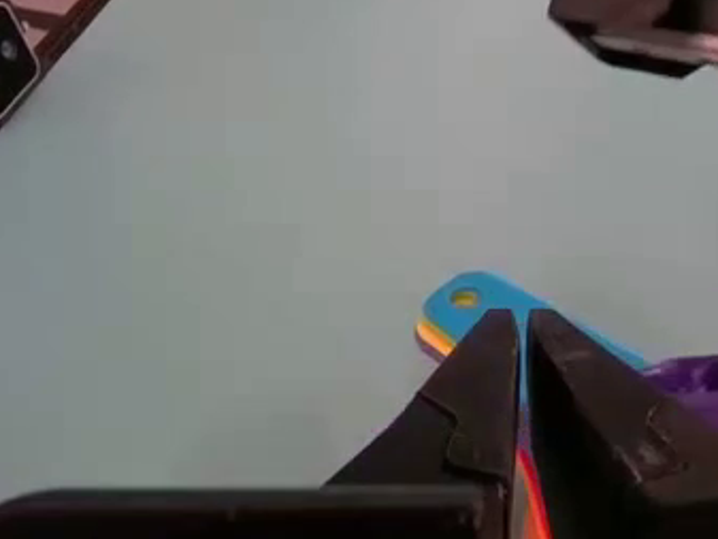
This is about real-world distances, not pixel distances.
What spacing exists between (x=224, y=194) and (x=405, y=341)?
114 mm

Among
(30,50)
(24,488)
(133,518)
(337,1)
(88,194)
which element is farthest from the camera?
(337,1)

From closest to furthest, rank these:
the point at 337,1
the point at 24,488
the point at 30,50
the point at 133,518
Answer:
1. the point at 133,518
2. the point at 24,488
3. the point at 30,50
4. the point at 337,1

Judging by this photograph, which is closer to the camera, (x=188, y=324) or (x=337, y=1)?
(x=188, y=324)

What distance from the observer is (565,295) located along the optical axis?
0.304 metres

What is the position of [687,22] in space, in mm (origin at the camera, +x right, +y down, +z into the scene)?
(84, -64, 165)

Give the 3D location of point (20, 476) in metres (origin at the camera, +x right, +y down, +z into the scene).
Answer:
(-0.115, 0.071, 0.265)

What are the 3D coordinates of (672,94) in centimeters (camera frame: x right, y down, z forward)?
(18.3, -10.2, 38.2)

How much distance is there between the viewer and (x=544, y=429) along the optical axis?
0.290 feet

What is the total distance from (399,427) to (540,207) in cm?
28.0

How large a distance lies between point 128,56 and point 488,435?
382 mm

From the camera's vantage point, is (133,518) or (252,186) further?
(252,186)

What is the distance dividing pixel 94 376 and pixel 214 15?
233mm

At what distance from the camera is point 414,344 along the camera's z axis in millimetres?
291

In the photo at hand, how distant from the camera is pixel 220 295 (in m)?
0.306

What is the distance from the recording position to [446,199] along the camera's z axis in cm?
33.6

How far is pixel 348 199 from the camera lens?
13.25 inches

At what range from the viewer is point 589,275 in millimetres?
309

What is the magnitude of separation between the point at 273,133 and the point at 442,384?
30.1 cm

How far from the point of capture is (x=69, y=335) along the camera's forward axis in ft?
0.976

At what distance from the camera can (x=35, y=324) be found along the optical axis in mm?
300

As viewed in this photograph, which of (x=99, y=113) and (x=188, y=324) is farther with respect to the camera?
(x=99, y=113)

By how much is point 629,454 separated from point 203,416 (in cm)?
23.2
